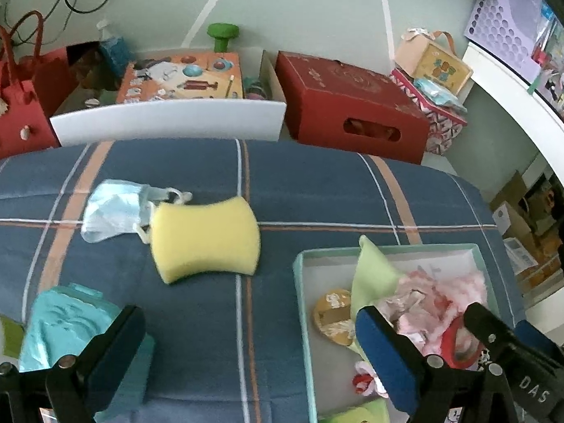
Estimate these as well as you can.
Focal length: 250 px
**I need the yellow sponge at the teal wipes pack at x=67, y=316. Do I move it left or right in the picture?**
Left.

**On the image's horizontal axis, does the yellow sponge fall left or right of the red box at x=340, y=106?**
Left.

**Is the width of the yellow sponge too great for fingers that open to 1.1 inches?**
Yep.

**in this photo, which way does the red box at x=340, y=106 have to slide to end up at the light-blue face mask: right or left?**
Left.

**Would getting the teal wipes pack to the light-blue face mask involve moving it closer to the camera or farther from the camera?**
Farther.

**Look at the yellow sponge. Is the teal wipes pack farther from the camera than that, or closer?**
Closer.

